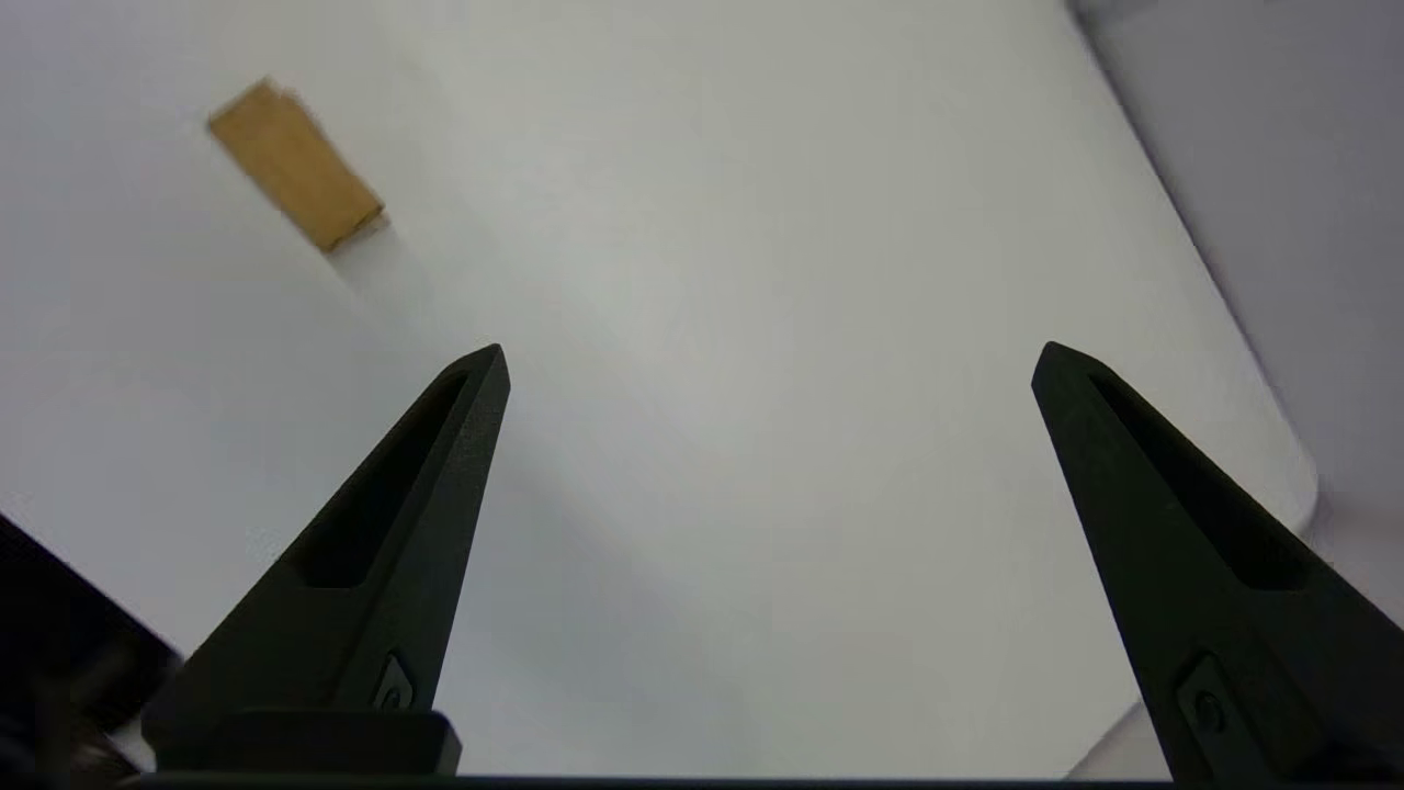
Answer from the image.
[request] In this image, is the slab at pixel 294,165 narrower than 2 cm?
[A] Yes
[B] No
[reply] [B]
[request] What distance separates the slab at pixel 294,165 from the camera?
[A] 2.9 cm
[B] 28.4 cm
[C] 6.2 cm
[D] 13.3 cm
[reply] [B]
